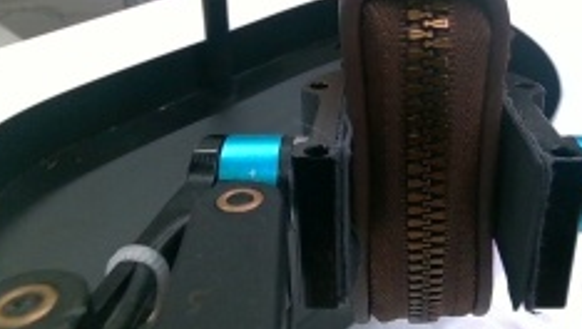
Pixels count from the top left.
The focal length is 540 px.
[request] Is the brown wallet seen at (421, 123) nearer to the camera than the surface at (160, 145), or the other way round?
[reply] I'd say the brown wallet seen at (421, 123).
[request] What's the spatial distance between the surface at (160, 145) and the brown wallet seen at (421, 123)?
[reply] Close to 202 mm.
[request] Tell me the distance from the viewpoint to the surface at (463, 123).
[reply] That's 85 mm.
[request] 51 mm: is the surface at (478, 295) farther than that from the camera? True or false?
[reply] True.
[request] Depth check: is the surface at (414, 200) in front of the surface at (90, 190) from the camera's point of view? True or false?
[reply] True.
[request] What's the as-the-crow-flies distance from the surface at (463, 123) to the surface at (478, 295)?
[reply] That's roughly 34 mm.
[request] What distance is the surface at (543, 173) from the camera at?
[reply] Depth: 73 mm.
